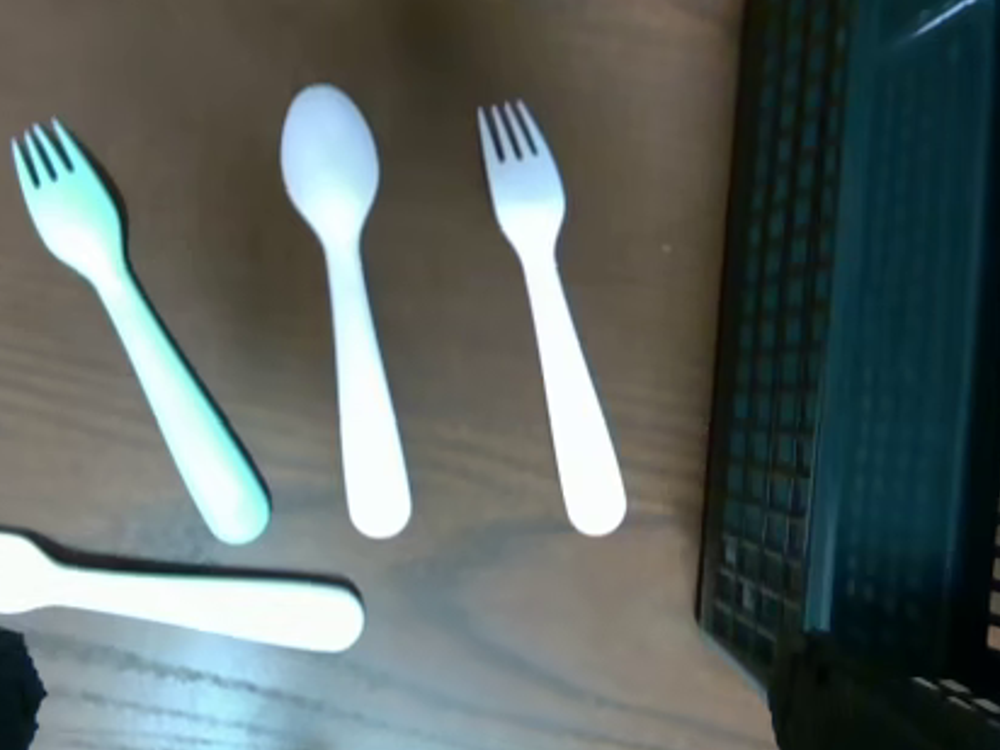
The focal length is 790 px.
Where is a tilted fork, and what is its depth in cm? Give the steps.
Location: (139, 333)
Endpoints: (31, 129), (254, 538)
Span in pixels = √((254 − 31)² + (538 − 129)²) = 466 px
True span ≈ 16.0 cm
Distance from the camera = focal length × true span / span in pixels = 790 × 16.0 / 466 = 27.1 cm
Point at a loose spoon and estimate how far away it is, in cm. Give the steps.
Location: (348, 309)
Endpoints: (321, 84), (365, 534)
Span in pixels = √((365 − 321)² + (534 − 84)²) = 452 px
True span ≈ 16.0 cm
Distance from the camera = focal length × true span / span in pixels = 790 × 16.0 / 452 = 28.0 cm
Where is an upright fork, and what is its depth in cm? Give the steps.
Location: (554, 321)
Endpoints: (505, 102), (609, 531)
Span in pixels = √((609 − 505)² + (531 − 102)²) = 441 px
True span ≈ 16.1 cm
Distance from the camera = focal length × true span / span in pixels = 790 × 16.1 / 441 = 28.8 cm
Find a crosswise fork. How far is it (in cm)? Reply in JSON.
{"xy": [110, 593], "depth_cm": 26.8}
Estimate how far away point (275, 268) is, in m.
0.278
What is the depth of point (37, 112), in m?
0.270
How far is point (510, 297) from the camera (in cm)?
28.7
